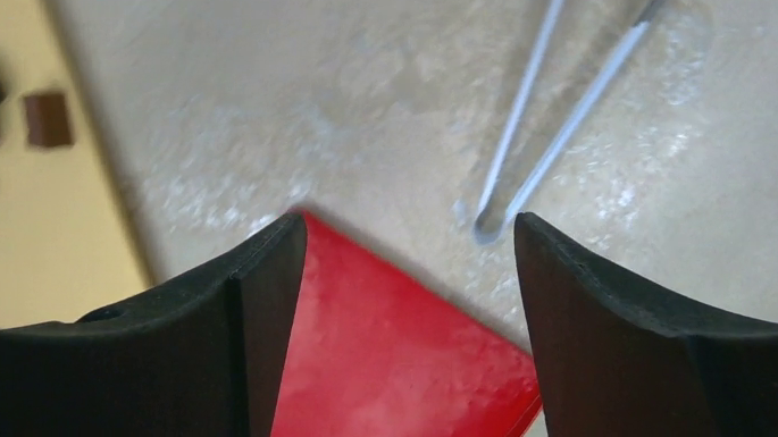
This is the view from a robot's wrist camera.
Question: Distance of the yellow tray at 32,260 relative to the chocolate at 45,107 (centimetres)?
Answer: 11.1 cm.

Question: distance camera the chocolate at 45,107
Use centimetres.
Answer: 29.7 cm.

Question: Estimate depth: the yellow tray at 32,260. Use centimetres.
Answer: 33.1 cm.

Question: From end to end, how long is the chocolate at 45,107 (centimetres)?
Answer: 3.3 cm.

